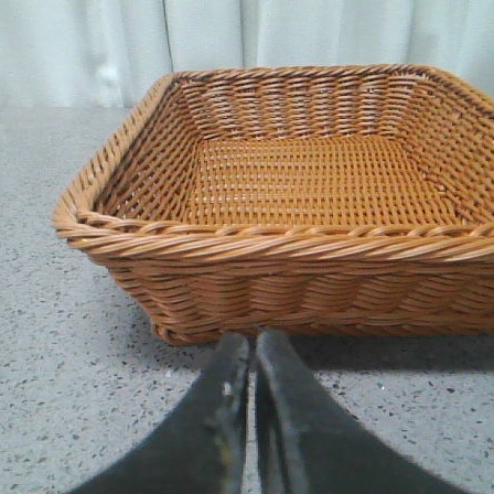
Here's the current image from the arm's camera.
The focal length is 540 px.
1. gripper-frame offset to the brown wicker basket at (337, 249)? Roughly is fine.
32 millimetres right; 3 millimetres up; 78 millimetres forward
